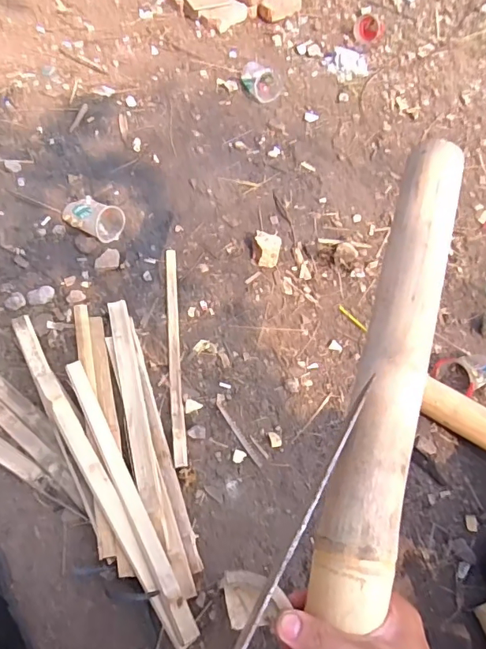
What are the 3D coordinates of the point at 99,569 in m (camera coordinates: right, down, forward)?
(-0.246, 0.418, 0.800)

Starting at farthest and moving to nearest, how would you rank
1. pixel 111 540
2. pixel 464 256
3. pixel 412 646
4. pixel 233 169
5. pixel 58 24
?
pixel 58 24 → pixel 233 169 → pixel 464 256 → pixel 111 540 → pixel 412 646

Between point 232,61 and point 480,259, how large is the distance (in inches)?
43.28

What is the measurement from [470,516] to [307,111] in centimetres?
125.6

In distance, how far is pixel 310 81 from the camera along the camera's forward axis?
1632 millimetres

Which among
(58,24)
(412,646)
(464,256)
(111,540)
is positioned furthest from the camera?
(58,24)

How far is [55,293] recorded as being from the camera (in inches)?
42.46

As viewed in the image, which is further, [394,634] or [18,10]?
[18,10]

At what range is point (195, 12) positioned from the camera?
1.823 meters

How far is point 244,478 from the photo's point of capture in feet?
2.940

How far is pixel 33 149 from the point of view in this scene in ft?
4.413

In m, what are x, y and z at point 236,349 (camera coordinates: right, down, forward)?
(-0.015, 0.055, 1.037)

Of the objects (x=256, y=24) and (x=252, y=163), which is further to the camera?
(x=256, y=24)

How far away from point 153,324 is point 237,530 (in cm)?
46.4

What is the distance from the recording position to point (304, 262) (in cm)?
118.7

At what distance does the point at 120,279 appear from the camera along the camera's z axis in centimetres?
112.0

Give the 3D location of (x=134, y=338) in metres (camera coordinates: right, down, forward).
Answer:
(-0.234, 0.030, 1.014)

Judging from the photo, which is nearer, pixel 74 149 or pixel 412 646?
pixel 412 646

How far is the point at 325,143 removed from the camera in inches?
57.08

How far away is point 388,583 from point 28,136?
1.472 metres

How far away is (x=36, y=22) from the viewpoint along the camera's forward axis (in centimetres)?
175.2

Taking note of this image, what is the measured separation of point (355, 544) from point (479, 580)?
2.068 ft

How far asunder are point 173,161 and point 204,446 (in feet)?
2.765
